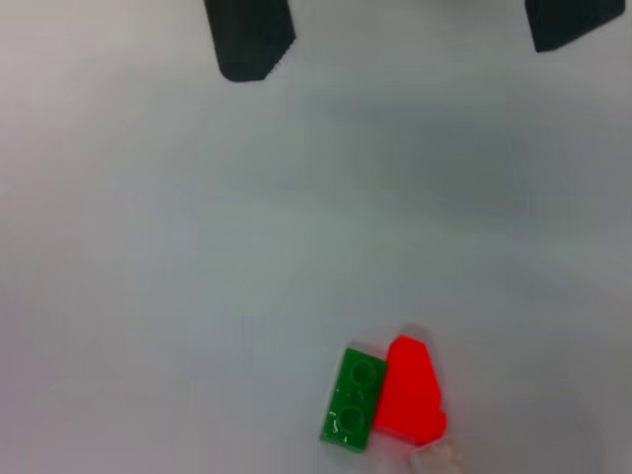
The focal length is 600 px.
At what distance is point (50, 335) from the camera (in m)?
0.21

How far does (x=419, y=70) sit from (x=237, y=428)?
17.1cm

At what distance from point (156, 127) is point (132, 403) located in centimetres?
10.9

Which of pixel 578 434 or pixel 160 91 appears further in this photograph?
pixel 160 91

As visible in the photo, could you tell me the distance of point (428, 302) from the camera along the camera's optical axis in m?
0.23

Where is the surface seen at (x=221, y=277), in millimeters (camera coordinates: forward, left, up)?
(224, 38, -14)

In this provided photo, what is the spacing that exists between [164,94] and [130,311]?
0.09m

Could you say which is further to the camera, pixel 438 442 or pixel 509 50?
pixel 509 50

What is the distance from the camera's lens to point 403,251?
0.24m

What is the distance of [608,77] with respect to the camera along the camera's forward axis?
281mm

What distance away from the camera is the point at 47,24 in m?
0.26

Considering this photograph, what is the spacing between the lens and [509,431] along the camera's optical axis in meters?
0.21

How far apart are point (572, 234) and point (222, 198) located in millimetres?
143

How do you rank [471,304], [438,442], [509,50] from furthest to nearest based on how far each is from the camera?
[509,50]
[471,304]
[438,442]

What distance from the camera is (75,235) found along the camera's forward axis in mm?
224

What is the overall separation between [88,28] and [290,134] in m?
0.10

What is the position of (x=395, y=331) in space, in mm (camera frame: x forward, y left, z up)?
(223, -27, -34)

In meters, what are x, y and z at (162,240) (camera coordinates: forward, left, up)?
(0.227, 0.060, 0.000)

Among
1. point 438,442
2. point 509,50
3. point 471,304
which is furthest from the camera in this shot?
point 509,50

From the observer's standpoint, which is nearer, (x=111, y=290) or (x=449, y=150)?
(x=111, y=290)

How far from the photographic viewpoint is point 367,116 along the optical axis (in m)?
0.26

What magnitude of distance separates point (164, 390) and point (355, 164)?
0.380ft

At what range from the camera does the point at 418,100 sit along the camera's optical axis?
0.868 ft
